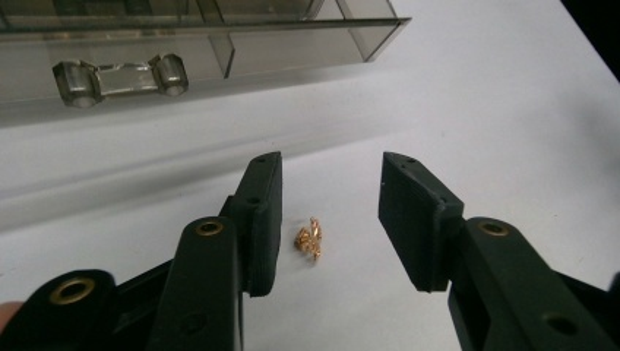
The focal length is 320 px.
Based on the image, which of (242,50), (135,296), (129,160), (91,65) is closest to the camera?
(135,296)

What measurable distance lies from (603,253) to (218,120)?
0.282 m

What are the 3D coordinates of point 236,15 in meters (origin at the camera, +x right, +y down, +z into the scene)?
(-0.041, -0.089, 0.175)

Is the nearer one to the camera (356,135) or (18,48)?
(18,48)

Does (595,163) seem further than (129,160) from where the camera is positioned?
Yes

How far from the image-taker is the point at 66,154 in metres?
0.126

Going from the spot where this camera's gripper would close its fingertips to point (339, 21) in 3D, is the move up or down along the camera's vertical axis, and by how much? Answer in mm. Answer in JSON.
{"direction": "up", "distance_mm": 66}

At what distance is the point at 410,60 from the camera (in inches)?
8.88

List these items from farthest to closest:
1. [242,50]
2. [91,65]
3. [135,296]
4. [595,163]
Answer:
[595,163], [242,50], [91,65], [135,296]

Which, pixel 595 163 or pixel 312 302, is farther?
pixel 595 163

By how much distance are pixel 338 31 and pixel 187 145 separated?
0.269 ft

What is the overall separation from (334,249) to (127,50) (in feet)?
0.376

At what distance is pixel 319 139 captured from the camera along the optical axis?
172 mm

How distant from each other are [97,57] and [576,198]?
31.1cm

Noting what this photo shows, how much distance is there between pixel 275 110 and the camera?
168mm

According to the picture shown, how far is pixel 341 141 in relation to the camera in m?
0.177

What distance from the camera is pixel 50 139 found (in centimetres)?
12.6

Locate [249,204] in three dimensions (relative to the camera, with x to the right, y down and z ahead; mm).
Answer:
(-15, 7, 77)

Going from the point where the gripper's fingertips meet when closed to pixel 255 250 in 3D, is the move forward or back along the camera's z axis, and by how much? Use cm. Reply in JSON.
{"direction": "back", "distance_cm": 3.7}

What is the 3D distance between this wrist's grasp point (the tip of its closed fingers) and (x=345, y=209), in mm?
51

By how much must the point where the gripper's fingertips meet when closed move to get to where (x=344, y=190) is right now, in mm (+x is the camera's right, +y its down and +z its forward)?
(8, 0, 53)

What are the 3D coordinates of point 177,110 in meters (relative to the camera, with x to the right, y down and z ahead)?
(-0.062, -0.031, 0.149)

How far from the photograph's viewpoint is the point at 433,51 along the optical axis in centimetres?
24.0

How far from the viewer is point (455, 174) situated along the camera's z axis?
201 millimetres

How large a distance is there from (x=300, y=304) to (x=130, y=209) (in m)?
0.081

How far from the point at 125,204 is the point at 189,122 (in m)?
0.046

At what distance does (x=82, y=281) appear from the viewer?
58 mm
